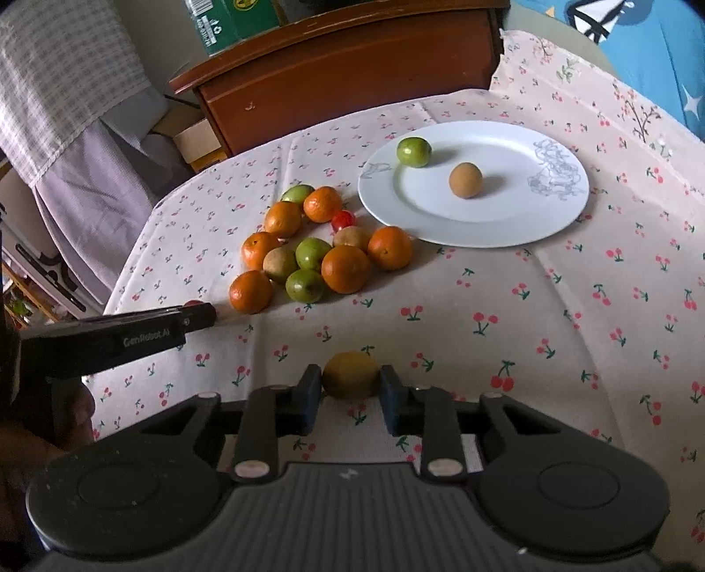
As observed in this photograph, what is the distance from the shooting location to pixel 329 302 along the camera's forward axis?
219 mm

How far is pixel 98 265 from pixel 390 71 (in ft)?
2.219

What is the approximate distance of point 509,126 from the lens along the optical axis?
11.17 inches

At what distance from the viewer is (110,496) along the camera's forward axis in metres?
0.039

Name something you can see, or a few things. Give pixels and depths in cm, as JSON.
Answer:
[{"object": "white plate", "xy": [485, 229], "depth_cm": 21.0}, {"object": "yellow-brown round fruit", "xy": [350, 372], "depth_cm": 13.5}]

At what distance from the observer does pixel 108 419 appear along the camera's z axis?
0.207 meters

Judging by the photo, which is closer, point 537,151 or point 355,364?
point 355,364

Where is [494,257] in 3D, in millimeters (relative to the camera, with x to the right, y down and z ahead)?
(96, -25, 200)

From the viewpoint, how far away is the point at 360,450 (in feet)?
0.494

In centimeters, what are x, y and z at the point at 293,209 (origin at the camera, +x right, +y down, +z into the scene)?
(-4.7, -7.3, 27.0)

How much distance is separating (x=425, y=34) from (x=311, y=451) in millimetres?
483

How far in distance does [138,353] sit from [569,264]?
0.256 metres

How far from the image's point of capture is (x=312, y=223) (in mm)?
286

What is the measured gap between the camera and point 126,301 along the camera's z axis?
0.306m

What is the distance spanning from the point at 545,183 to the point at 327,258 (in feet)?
0.637

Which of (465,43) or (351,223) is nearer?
(351,223)

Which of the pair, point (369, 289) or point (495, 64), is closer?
point (369, 289)

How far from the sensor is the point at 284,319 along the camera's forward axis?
222mm
